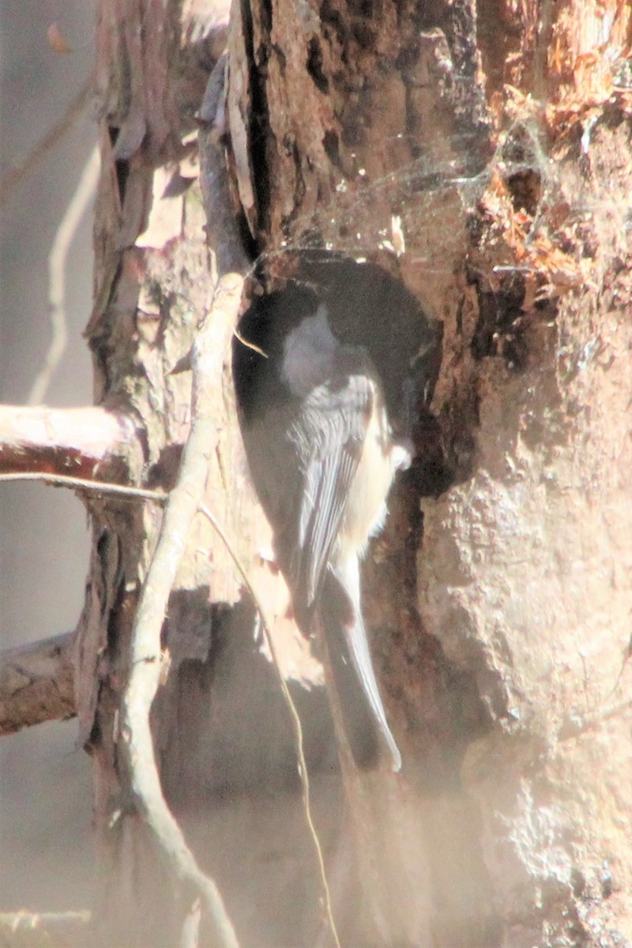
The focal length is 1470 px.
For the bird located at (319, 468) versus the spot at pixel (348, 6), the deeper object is the bird located at (319, 468).
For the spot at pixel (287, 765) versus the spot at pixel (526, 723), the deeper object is the spot at pixel (287, 765).
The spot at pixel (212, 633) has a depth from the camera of 14 inches.
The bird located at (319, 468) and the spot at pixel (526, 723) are 4 inches apart.
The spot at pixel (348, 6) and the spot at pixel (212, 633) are 6 inches apart.
